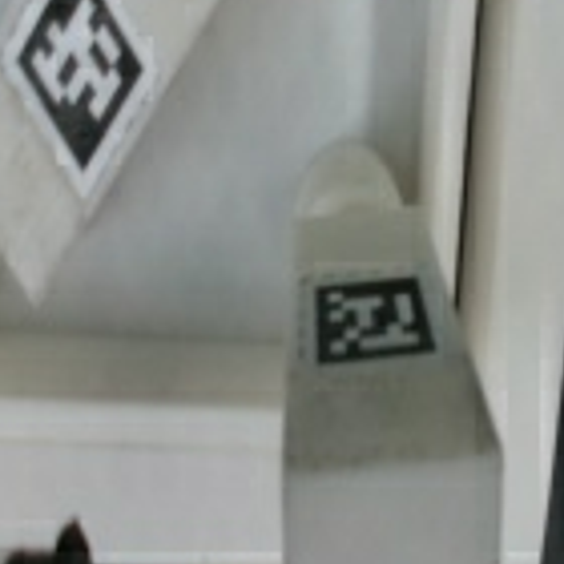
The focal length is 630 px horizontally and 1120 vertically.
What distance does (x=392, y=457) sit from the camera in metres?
0.088

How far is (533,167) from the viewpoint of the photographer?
15.4 centimetres

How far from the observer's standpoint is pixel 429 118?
17.0cm

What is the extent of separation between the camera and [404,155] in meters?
0.182

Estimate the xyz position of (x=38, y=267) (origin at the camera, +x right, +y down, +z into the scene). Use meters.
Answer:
(-0.060, -0.002, 0.161)

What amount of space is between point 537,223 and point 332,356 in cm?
7.6

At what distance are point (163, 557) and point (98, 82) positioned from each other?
76 mm

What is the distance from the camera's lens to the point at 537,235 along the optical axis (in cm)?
15.8

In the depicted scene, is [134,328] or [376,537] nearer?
[376,537]

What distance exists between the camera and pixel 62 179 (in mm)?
157

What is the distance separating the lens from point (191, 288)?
0.193m

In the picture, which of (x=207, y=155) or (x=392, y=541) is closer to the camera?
(x=392, y=541)

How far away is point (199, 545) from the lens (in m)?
0.180

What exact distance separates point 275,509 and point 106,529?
1.84 inches

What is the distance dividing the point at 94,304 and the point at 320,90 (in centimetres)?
7.7

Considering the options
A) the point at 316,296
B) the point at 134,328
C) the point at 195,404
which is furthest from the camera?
the point at 134,328

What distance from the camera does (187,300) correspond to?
0.636 ft

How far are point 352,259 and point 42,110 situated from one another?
0.253 feet

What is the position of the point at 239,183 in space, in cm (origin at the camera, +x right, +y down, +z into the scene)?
(-1.2, -1.6, 18.6)

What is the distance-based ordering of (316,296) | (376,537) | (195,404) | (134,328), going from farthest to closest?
(134,328)
(195,404)
(316,296)
(376,537)

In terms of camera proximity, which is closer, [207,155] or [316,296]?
[316,296]

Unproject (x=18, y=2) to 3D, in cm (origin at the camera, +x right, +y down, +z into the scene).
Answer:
(-6.0, -3.6, 14.9)
